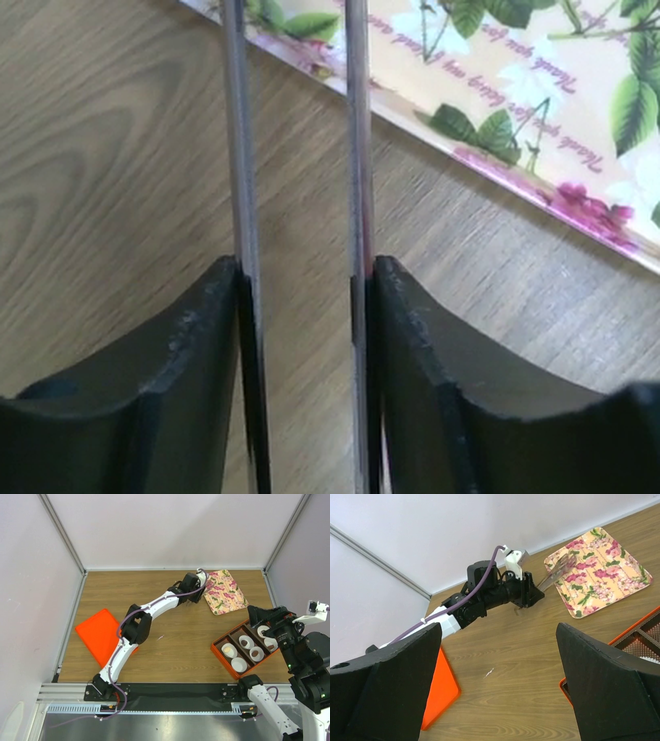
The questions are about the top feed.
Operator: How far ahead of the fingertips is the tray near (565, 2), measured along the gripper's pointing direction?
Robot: Around 9.2 cm.
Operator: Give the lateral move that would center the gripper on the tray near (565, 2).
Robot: Right by 8.2 cm.
